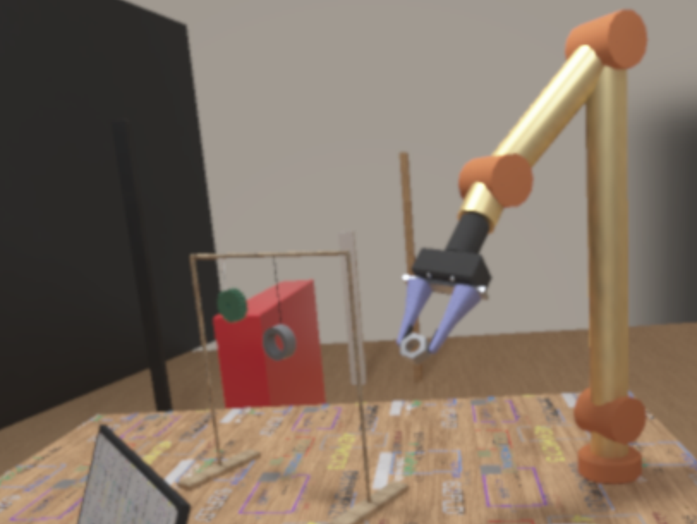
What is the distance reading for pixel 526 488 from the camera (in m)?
0.940

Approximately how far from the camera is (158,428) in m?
1.390

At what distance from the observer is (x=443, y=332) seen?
2.640 ft

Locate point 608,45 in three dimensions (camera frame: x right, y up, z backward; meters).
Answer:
(0.326, 0.263, -0.871)

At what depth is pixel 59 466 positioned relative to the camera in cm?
121.3

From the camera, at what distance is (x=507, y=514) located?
0.865 metres

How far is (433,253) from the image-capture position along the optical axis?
2.841 feet

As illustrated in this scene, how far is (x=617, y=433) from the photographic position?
3.009 ft

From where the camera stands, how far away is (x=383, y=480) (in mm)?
1018

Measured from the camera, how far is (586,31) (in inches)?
35.72
